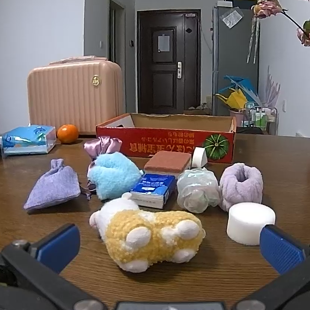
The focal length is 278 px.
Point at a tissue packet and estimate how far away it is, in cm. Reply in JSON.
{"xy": [152, 188], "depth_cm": 40.9}
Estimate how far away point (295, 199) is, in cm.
42.7
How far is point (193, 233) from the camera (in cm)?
26.8
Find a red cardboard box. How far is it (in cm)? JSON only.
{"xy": [166, 137], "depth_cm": 61.2}
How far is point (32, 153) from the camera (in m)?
0.67
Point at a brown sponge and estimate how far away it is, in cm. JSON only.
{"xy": [168, 162], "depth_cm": 50.9}
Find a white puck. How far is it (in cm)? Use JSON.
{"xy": [250, 222], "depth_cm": 30.6}
